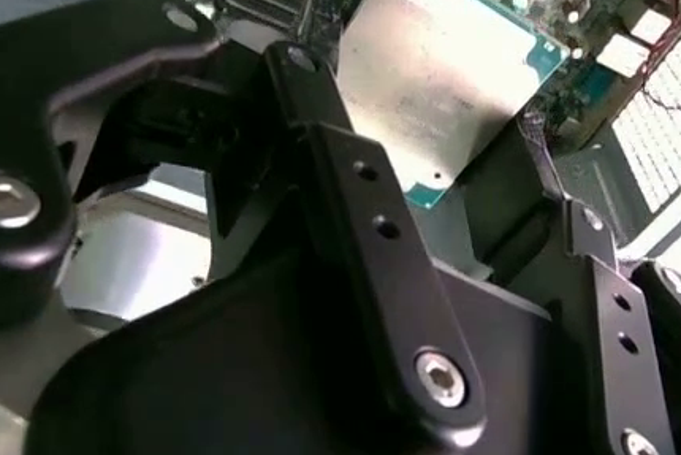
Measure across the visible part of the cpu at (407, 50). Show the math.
Physical size ≈ 4.7 cm
Opposite edges: (359, 6), (497, 132)
Apparent size = √((497 − 359)² + (132 − 6)²) = 187 px
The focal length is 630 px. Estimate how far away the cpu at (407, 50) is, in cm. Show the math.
Depth = focal length × physical size / apparent size = 630 × 4.7 / 187 = 15.8 cm
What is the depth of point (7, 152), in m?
0.068
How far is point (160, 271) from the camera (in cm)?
47.0
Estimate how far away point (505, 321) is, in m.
0.096
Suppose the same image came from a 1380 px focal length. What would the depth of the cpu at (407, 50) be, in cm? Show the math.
Depth = focal length × physical size / apparent size = 1380 × 4.7 / 187 = 34.7 cm
